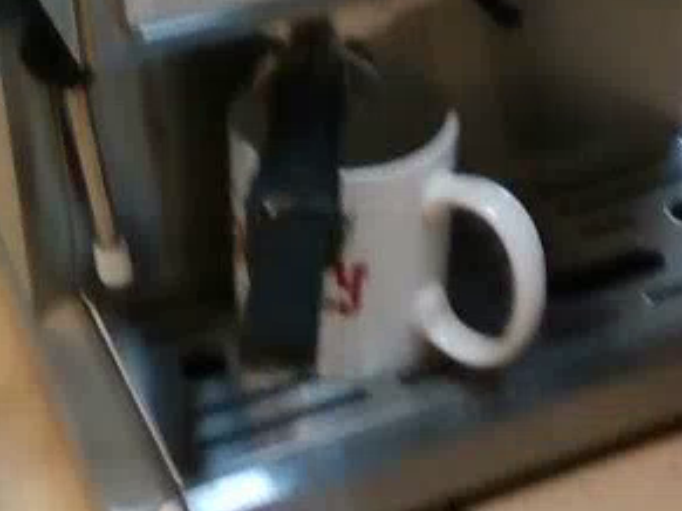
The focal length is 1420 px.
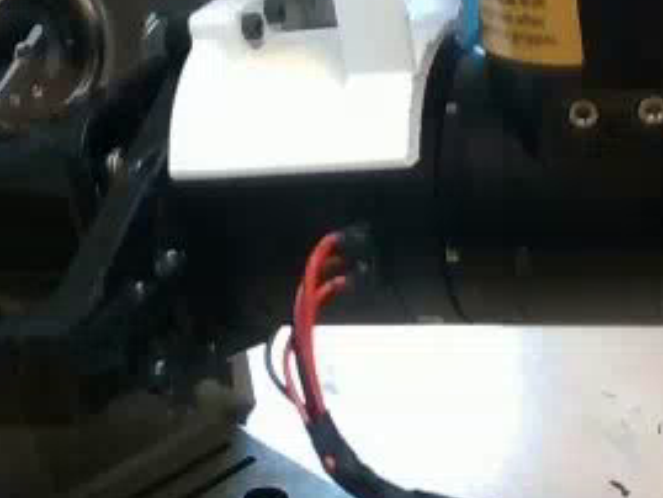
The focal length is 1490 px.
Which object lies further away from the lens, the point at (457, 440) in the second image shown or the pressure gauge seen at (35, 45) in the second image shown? The point at (457, 440) in the second image shown is farther.
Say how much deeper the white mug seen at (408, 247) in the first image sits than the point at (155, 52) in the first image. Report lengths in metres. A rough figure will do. About 0.11 m.
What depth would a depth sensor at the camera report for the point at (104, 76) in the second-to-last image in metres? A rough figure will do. It's 0.49 m away.
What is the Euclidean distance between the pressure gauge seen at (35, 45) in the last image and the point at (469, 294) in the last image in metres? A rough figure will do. Straight line: 0.15 m.
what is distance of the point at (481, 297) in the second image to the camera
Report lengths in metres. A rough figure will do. It's roughly 0.29 m from the lens.
